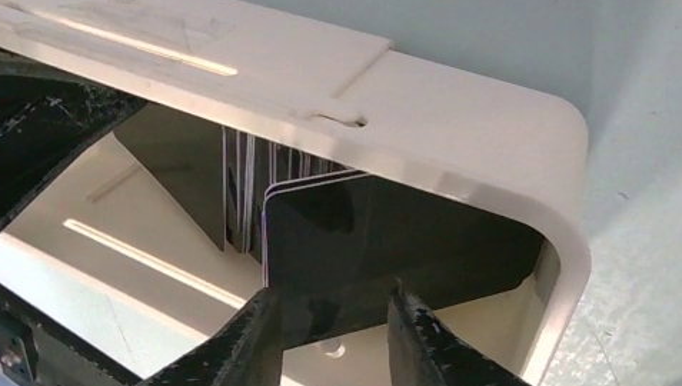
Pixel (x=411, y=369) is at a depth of 0.100 m.
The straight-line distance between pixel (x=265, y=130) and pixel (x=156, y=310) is 0.097 m.
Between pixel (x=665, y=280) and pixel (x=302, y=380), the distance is 0.112 m.
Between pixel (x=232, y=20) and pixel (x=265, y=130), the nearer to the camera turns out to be pixel (x=265, y=130).
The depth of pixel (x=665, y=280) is 0.178 m.
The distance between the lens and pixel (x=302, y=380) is 0.186 m.
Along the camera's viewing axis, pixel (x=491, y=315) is 0.186 m out.
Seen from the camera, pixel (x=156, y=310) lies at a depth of 0.203 m.
